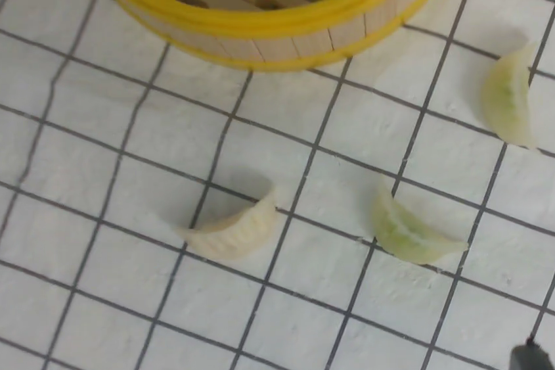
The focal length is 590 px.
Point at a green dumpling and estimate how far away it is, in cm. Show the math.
Position in the image: (413, 231)
Endpoints: (395, 256), (420, 220)
Apparent size = sqrt((420 - 395)^2 + (256 - 220)^2) = 44 px
Actual size: about 2.3 cm
Depth = focal length * actual size / apparent size = 590 * 2.3 / 44 = 30.8 cm
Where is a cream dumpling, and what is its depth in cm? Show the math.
Position in the image: (232, 232)
Endpoints: (193, 249), (277, 210)
Apparent size = sqrt((277 - 193)^2 + (249 - 210)^2) = 93 px
Actual size: about 4.9 cm
Depth = focal length * actual size / apparent size = 590 * 4.9 / 93 = 31.1 cm
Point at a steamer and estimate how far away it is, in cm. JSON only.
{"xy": [274, 45], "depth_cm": 28.6}
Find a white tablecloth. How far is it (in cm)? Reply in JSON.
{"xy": [97, 296], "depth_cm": 32.6}
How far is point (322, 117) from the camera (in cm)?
32.7
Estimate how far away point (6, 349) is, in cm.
32.7
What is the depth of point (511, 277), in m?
0.320
